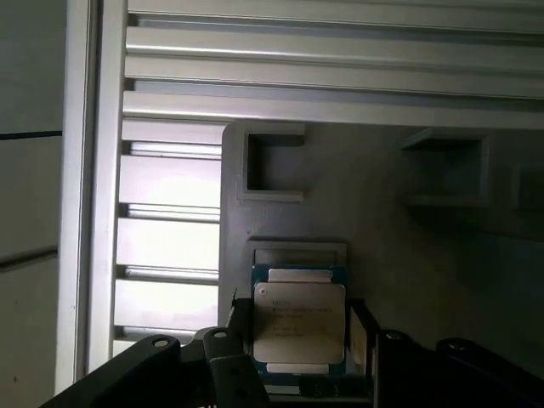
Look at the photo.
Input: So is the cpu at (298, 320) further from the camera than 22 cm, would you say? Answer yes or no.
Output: No.
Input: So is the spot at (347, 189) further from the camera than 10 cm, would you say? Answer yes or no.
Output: Yes.
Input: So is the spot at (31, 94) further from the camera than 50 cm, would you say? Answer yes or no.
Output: Yes.
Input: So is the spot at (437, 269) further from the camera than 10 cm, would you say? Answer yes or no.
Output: Yes.
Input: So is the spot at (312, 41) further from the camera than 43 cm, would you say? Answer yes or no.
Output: No.
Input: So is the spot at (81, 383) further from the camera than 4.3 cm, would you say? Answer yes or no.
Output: Yes.
